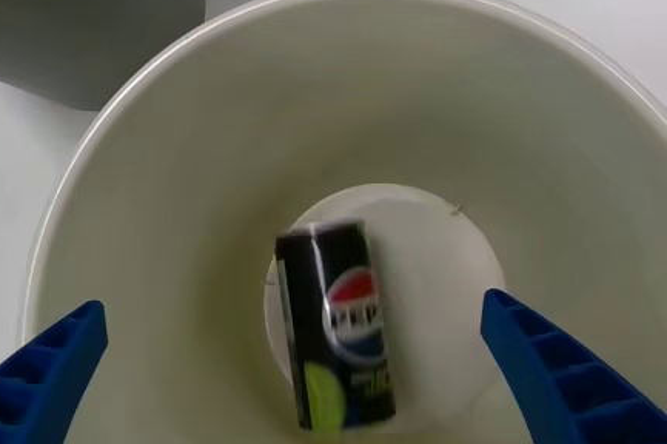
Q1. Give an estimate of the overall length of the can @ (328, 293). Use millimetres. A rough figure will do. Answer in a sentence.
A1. I make the can @ (328, 293) about 110 mm.

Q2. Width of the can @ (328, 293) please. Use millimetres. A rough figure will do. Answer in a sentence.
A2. It measures about 53 mm.

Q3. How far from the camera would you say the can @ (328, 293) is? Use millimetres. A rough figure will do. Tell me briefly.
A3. 331 mm or so.

